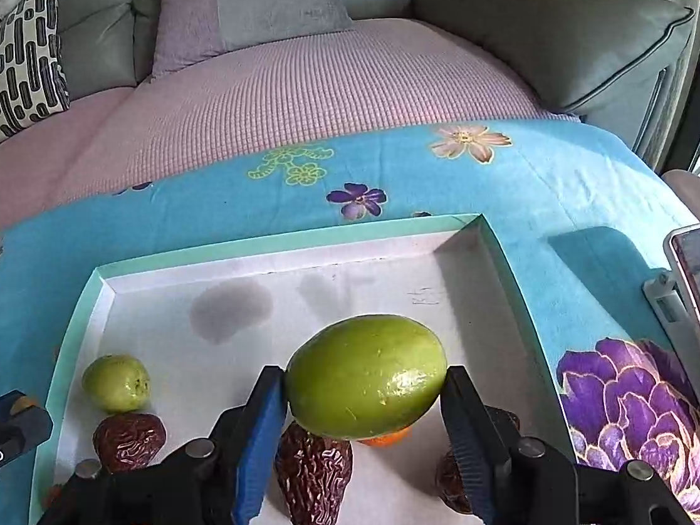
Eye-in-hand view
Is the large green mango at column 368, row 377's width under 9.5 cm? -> yep
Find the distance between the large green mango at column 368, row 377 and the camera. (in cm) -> 10.3 cm
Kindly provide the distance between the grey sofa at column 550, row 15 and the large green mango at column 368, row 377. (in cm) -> 57.3 cm
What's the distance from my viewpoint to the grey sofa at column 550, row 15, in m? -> 0.407 m
